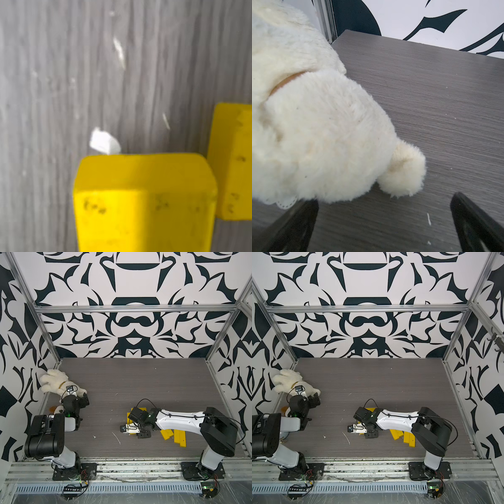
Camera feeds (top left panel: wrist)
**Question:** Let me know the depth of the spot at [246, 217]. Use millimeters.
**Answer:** I'd estimate 80 millimeters.

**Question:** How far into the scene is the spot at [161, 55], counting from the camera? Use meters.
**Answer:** Close to 0.085 meters.

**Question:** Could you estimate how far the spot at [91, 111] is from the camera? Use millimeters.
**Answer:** Depth: 86 millimeters.

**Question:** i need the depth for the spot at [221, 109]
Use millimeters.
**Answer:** 83 millimeters from the camera.

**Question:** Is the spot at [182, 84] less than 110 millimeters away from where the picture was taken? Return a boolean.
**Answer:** true

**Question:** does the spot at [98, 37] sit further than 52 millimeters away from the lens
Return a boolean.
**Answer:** true

